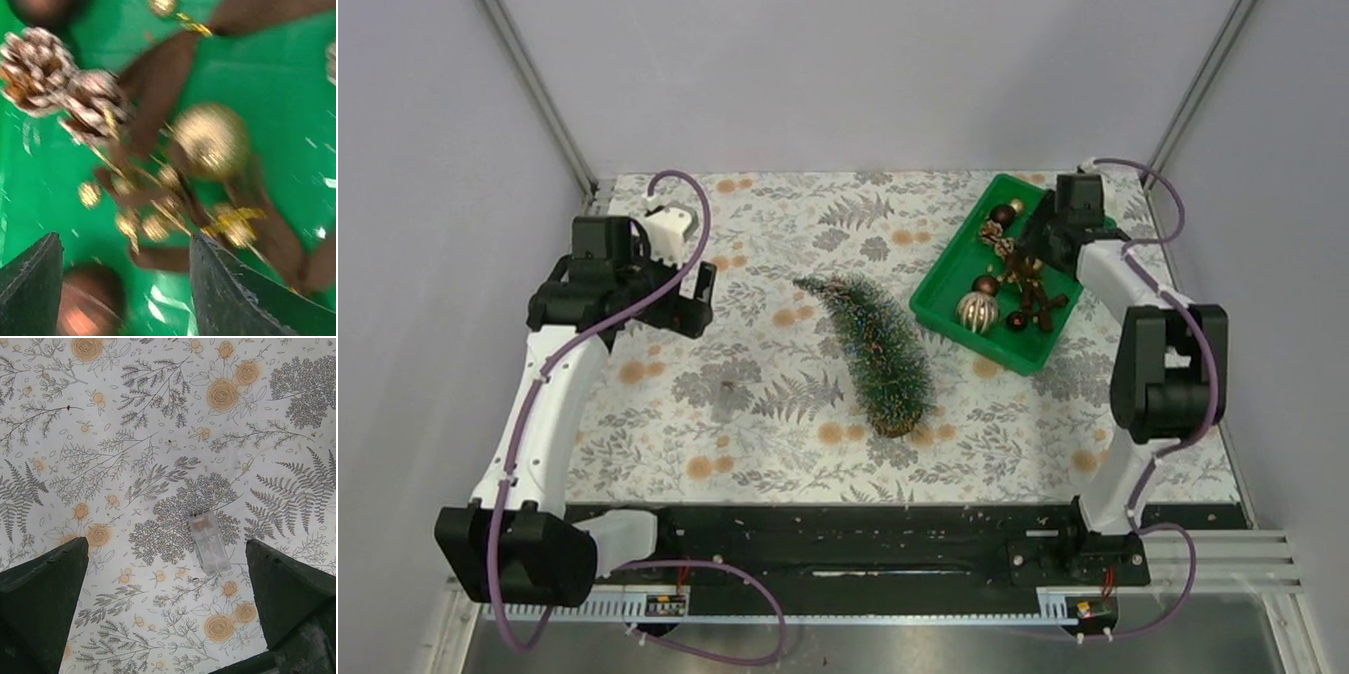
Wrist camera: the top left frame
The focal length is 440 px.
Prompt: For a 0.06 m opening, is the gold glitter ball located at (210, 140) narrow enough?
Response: Yes

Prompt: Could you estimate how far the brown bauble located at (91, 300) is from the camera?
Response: 0.224 m

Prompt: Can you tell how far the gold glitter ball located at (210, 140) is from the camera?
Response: 0.205 m

